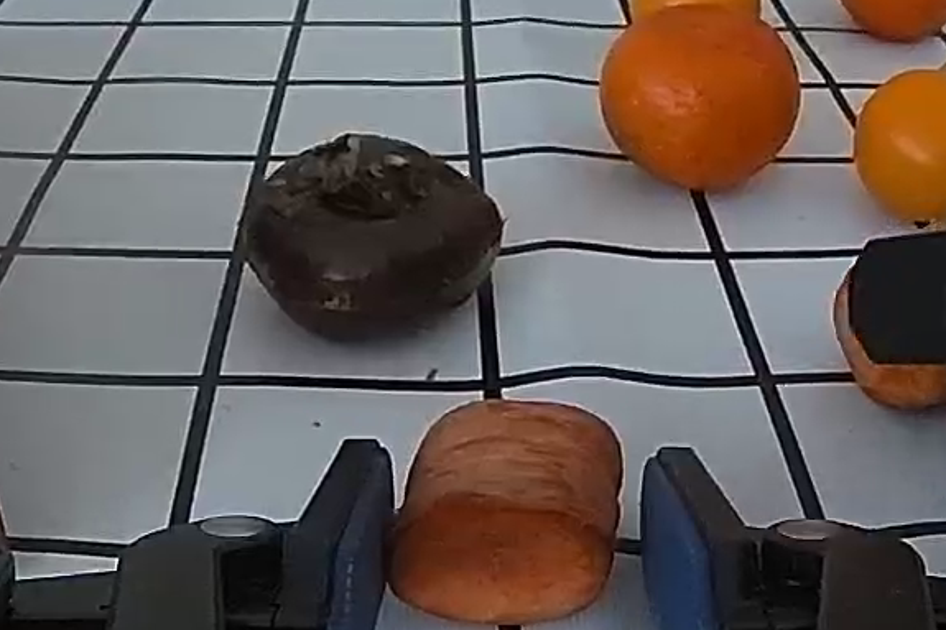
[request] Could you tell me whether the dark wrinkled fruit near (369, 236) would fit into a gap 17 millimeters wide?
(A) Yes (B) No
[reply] B
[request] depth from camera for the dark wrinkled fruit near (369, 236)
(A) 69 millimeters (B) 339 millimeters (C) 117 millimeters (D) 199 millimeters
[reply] D
